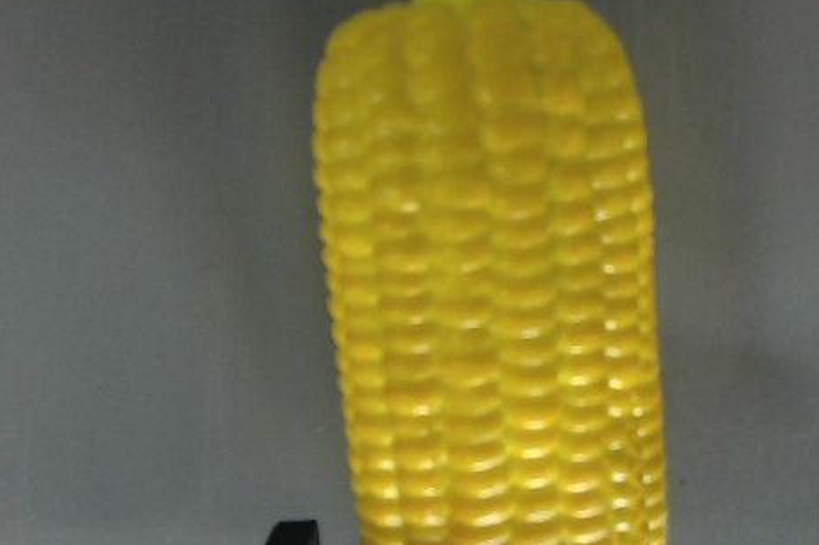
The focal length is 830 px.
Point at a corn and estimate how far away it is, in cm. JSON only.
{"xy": [482, 146], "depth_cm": 10.7}
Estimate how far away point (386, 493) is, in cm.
11.7
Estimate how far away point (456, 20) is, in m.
0.112
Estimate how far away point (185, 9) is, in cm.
15.1
